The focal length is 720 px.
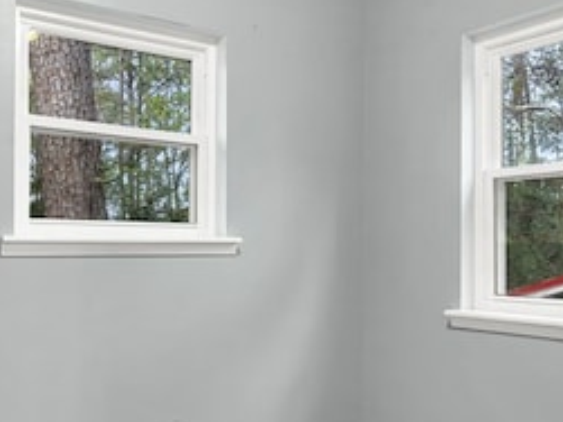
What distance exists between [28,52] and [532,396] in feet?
7.81

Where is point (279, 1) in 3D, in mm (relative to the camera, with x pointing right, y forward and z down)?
(-13, 3367, -961)

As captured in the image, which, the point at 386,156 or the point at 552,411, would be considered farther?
the point at 386,156

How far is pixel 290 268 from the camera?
3.33m

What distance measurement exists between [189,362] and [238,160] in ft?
2.98

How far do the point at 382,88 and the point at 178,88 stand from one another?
1020 millimetres

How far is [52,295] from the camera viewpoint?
2645mm

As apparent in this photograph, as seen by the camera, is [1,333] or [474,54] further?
[474,54]

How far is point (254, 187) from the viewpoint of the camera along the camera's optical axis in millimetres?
3232

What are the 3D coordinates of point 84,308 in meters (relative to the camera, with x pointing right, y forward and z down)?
(-0.76, 2.72, 0.38)

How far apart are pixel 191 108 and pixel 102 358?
3.81 feet

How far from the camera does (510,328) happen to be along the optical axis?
2900 mm

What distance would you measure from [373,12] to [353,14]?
0.33 feet

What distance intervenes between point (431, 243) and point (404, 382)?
679mm

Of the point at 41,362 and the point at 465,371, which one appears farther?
the point at 465,371

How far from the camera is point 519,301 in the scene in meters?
3.03

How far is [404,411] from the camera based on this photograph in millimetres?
3352

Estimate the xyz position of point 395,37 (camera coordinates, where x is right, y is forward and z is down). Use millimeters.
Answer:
(545, 3498, -825)

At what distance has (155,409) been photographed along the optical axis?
9.43ft

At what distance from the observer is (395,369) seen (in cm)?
341

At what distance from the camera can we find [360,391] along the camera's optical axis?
3.58 metres
